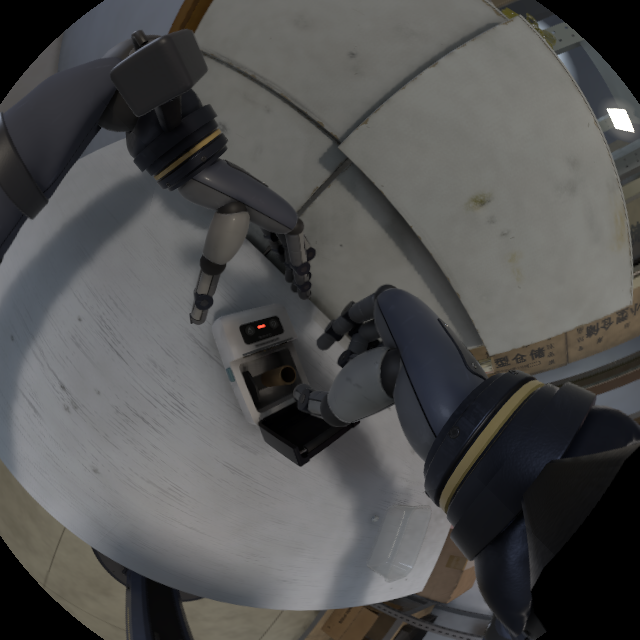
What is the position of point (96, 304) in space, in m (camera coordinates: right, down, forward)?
(-0.250, -0.017, 0.174)

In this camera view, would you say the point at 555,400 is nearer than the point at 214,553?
Yes

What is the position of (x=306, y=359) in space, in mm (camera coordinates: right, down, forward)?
(-19, 55, 323)

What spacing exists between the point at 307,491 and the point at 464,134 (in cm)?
42.0

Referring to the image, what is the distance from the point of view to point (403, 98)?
113mm

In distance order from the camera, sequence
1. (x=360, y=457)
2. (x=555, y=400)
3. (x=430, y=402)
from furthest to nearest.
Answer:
(x=360, y=457), (x=430, y=402), (x=555, y=400)

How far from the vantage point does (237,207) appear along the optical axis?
14.2 centimetres

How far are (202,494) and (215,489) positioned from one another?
1.7 centimetres

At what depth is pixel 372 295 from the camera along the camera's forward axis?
0.15m

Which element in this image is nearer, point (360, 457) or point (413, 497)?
point (360, 457)

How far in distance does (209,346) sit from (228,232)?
0.15 meters

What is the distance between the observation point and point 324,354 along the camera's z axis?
1.130 feet

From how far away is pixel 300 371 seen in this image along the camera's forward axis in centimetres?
27.2

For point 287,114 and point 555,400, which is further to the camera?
point 287,114

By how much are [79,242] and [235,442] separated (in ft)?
1.05

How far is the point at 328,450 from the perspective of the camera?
296 millimetres

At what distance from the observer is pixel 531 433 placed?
3.3 cm

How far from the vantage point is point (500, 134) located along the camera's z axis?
97 millimetres

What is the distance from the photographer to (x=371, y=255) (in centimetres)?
26.5

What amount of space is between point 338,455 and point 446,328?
0.28 m

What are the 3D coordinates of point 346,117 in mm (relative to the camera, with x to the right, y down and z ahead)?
(24, -187, 156)

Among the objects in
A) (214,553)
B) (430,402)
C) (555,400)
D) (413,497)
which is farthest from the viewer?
(413,497)
